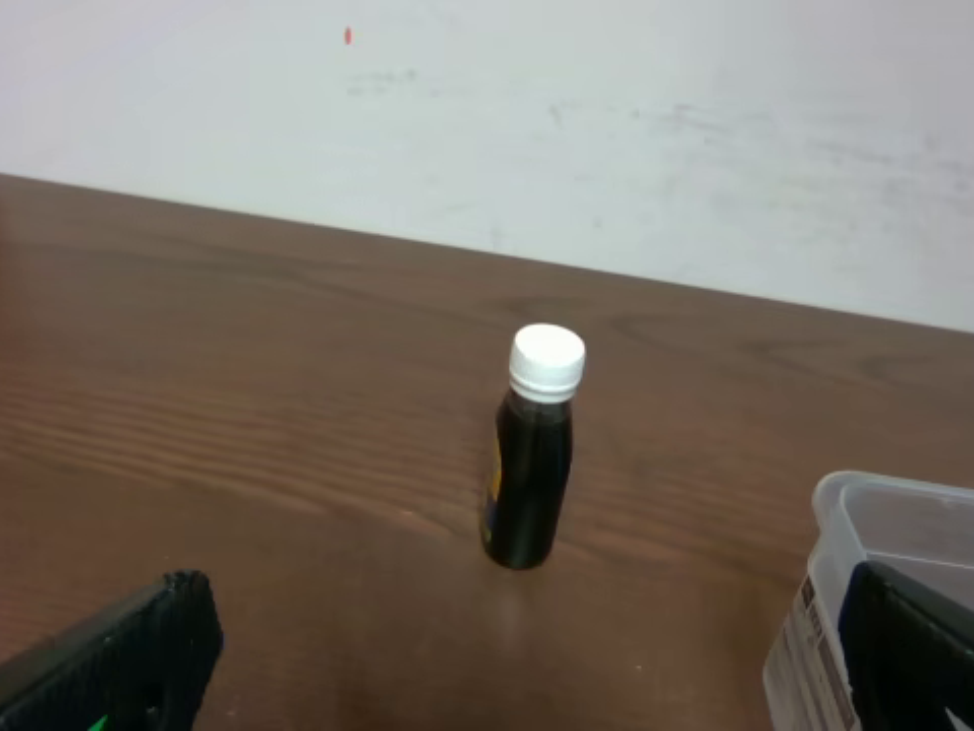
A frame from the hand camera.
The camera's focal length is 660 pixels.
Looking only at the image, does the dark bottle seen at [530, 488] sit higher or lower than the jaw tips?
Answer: higher
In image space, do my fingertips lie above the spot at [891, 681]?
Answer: yes
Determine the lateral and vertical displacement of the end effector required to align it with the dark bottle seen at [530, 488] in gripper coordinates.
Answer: 7 mm right and 98 mm down
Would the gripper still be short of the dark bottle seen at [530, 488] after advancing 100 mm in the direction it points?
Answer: yes
